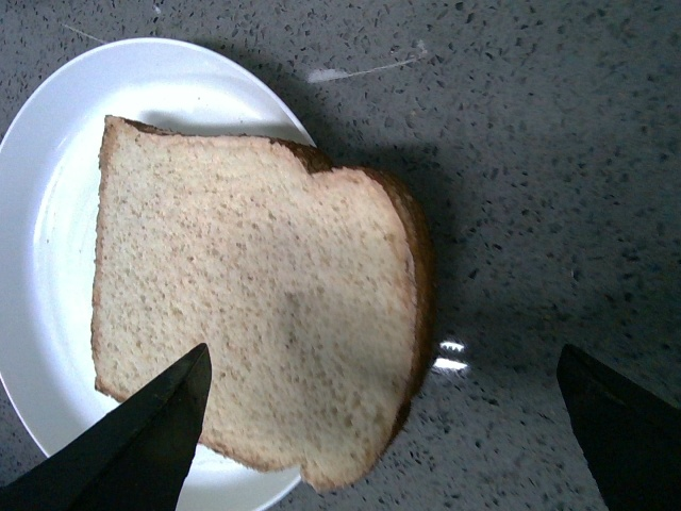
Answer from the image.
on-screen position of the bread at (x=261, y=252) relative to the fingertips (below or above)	Above.
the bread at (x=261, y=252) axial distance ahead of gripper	0.033 m.
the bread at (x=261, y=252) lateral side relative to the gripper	Left.
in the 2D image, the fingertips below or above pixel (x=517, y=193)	Below.
